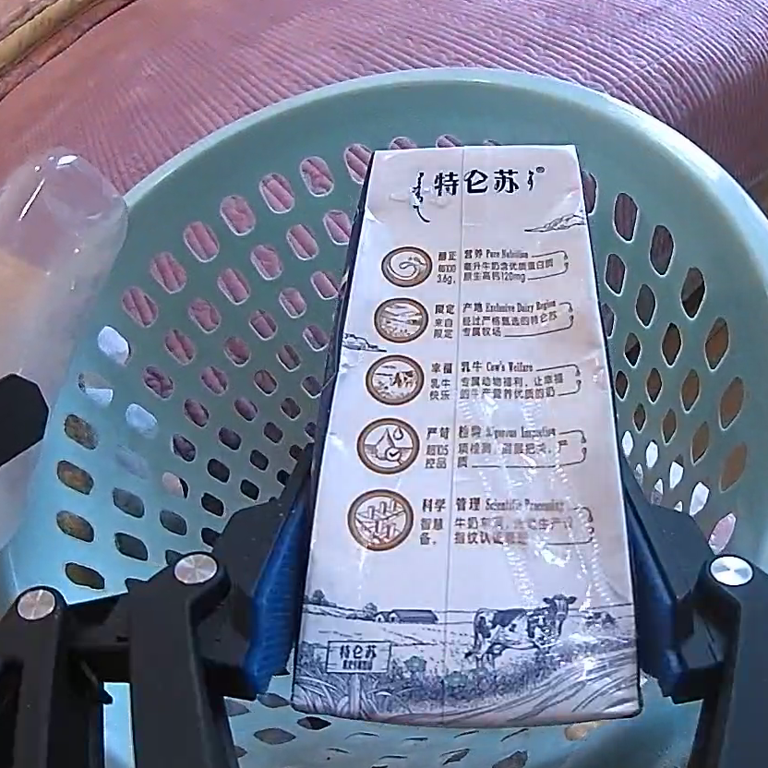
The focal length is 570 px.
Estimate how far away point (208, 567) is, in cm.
7.6
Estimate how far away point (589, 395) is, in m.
0.11
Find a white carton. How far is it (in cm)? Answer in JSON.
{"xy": [470, 579], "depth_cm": 8.6}
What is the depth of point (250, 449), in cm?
26.5
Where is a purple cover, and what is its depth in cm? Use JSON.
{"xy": [711, 25], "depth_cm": 54.1}
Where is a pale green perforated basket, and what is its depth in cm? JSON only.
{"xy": [188, 429], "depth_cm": 23.9}
